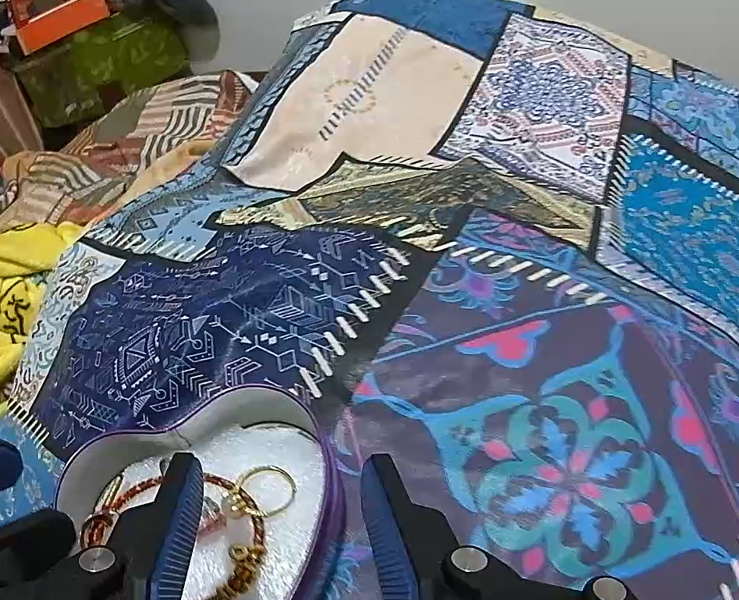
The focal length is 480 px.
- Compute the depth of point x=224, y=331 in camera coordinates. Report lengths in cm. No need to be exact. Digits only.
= 21
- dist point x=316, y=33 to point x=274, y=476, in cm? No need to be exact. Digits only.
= 53
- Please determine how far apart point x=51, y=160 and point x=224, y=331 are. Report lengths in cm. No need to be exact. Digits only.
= 78
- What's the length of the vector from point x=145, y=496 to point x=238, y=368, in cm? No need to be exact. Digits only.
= 7
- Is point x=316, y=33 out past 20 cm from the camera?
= Yes
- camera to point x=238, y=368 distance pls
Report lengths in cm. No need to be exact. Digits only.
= 20
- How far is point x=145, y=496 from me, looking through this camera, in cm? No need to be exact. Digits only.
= 14
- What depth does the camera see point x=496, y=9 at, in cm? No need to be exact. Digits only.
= 55
